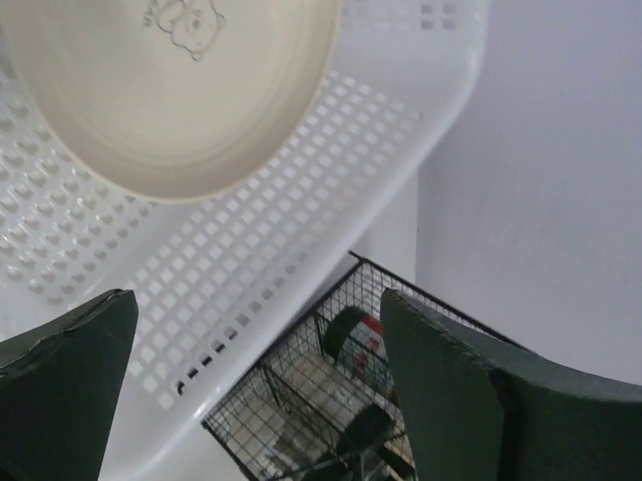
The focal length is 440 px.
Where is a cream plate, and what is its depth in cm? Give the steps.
Position in the image: (171, 90)
Opposite edges: (32, 100), (315, 100)
Size in pixels = 315 - 32 = 283 px
Physical size: about 16.4 cm
Depth = focal length * physical size / size in pixels = 440 * 16.4 / 283 = 25.5 cm
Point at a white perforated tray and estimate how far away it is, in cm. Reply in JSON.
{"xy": [282, 251], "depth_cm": 27.0}
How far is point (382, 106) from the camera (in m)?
0.290
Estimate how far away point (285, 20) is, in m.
0.273
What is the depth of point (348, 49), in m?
0.291
